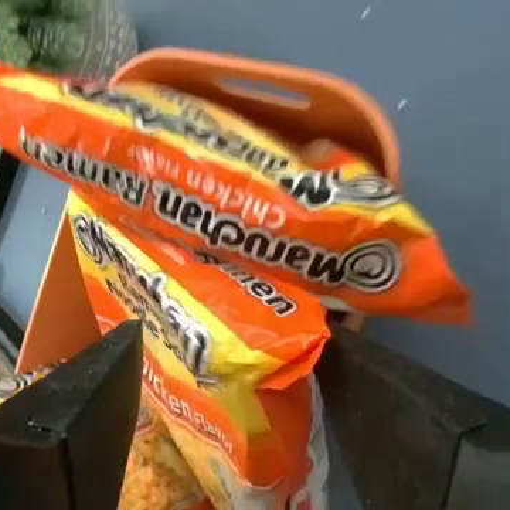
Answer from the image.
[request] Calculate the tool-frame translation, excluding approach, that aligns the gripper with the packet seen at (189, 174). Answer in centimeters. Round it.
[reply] The in-plane displacement from the gripper axis to the packet seen at (189, 174) amounts to 1 cm left and 4 cm up.
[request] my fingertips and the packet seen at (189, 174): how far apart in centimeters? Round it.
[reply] Right now, the packet seen at (189, 174) is 4 cm from the gripper tips.
